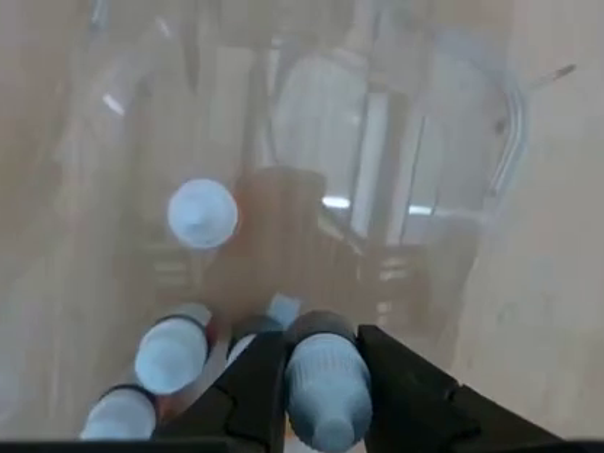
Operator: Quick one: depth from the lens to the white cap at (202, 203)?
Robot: Roughly 11.8 centimeters
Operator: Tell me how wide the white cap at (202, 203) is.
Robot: Roughly 1.8 centimeters
